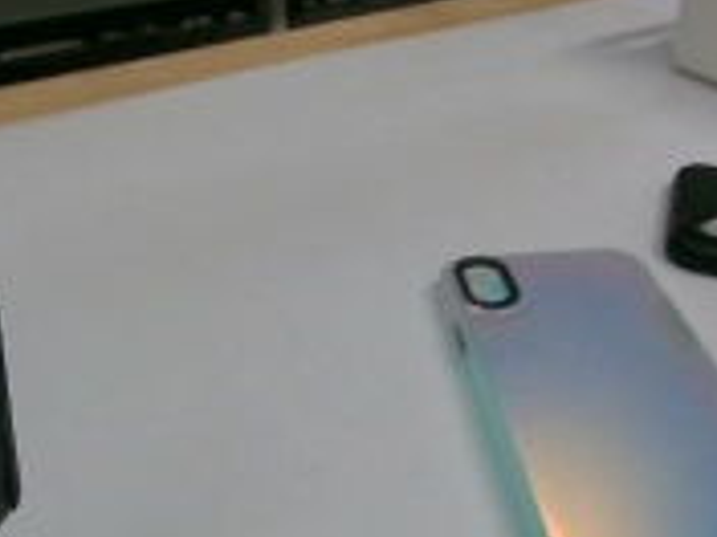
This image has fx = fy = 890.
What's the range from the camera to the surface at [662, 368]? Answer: 0.275 m
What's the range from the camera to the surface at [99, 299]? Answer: 0.307 m
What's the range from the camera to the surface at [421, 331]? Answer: 0.296 m
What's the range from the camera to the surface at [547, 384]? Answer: 0.264 m
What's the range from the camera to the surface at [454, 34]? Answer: 0.550 m
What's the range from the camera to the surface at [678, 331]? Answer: 0.288 m
